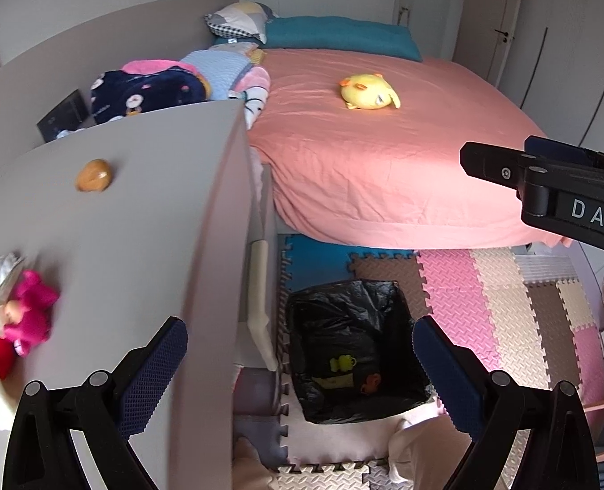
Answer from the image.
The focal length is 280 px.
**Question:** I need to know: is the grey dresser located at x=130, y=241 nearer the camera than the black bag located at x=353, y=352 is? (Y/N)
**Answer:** Y

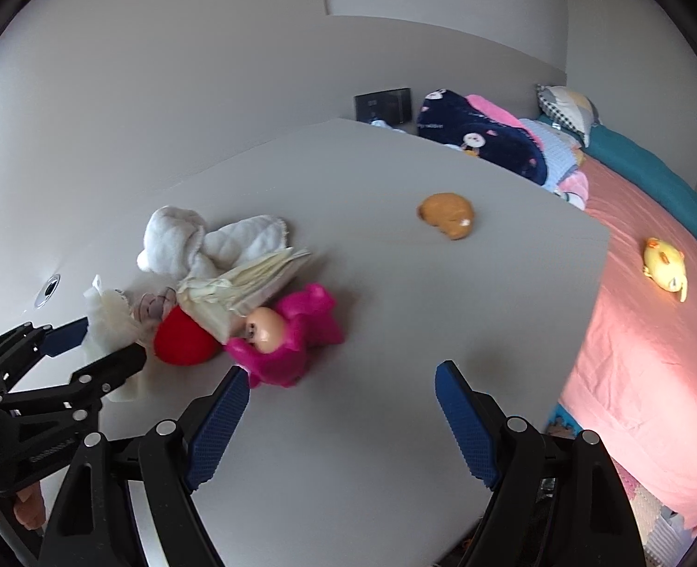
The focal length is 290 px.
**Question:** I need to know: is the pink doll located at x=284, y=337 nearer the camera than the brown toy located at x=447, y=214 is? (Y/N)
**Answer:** Y

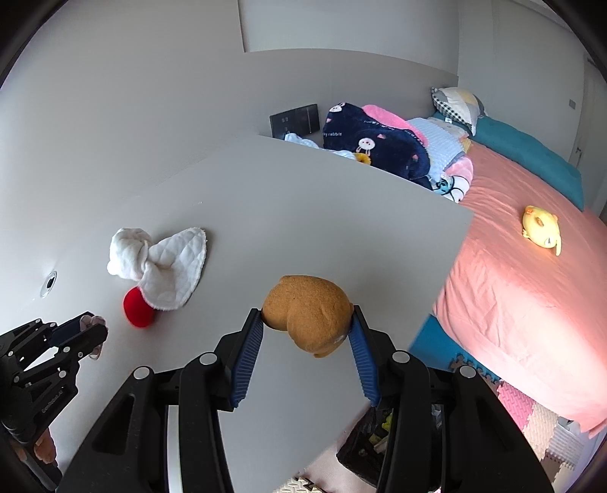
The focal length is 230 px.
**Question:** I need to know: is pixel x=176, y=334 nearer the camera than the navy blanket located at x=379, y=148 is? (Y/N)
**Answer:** Y

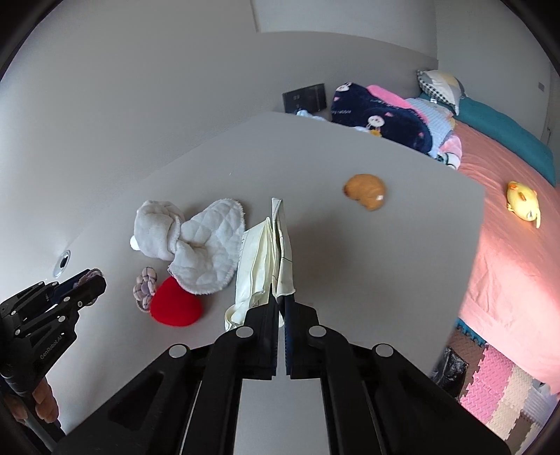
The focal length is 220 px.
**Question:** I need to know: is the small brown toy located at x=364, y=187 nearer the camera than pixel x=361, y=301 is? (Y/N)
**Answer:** N

